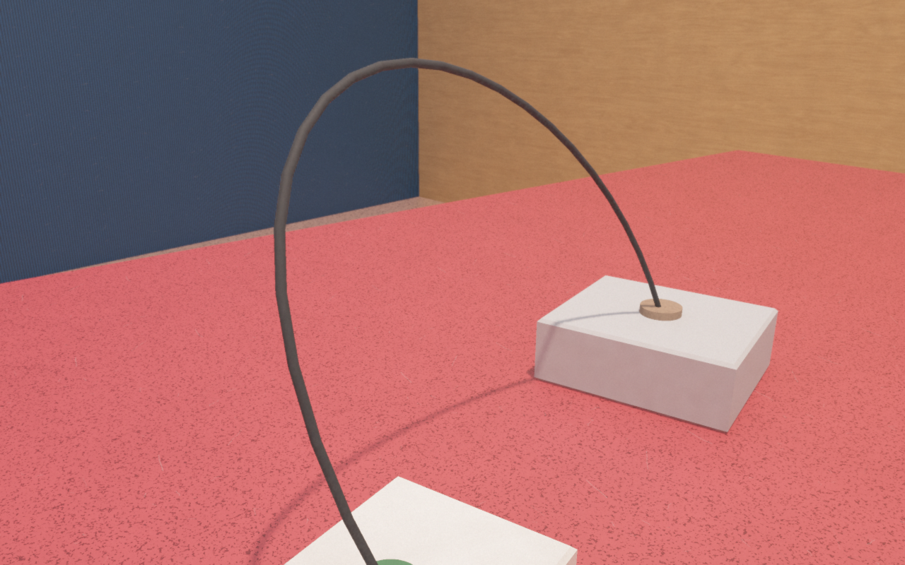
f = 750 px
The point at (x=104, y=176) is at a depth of 290 centimeters.
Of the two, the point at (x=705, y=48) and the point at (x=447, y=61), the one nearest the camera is the point at (x=705, y=48).
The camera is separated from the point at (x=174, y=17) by 294 centimeters.
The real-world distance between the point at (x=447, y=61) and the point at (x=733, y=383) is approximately 356 centimeters.
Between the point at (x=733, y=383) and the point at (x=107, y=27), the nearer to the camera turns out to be the point at (x=733, y=383).
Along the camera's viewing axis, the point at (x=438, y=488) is 36 centimeters out.
